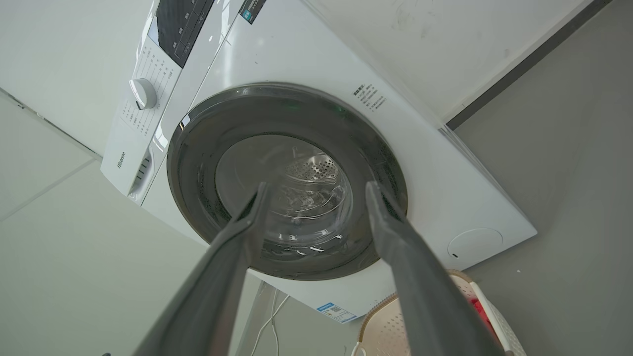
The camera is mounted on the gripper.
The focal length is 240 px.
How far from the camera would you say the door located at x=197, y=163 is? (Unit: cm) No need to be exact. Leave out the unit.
49

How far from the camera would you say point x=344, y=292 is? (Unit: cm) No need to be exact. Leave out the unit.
70

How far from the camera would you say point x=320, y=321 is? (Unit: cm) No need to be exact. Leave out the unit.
96

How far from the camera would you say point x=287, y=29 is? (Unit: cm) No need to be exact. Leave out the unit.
35

